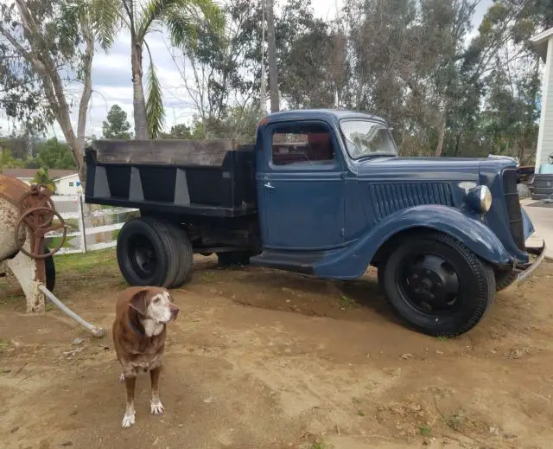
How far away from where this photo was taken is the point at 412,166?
4.29 m

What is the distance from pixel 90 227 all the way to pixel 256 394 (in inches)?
315

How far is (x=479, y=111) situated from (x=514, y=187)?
22.6 metres

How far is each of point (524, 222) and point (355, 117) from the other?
6.63ft

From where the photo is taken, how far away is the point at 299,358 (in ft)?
11.8

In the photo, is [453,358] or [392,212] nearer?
[453,358]

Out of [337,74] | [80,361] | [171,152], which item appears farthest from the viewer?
[337,74]

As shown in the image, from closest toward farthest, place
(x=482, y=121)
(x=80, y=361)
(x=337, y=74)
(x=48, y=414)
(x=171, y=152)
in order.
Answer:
(x=48, y=414), (x=80, y=361), (x=171, y=152), (x=337, y=74), (x=482, y=121)

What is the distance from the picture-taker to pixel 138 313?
256 cm

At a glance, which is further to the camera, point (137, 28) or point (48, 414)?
point (137, 28)

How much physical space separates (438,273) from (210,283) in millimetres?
2890

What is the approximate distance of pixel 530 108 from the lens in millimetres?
24656

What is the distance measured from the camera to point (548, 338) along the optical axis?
4.00 metres

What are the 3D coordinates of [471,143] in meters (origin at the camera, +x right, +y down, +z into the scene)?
(10.96, -4.57, 26.59)

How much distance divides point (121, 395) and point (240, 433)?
0.90 m

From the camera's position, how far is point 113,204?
5.88 meters

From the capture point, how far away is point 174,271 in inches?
213

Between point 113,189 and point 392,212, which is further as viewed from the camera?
point 113,189

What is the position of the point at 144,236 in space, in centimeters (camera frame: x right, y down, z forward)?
(-158, 15, 568)

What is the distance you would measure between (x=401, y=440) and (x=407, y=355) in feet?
3.76

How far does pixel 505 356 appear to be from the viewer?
3664 millimetres

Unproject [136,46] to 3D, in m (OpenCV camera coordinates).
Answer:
(-3.19, -4.04, 10.73)

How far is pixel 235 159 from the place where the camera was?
4.80 meters
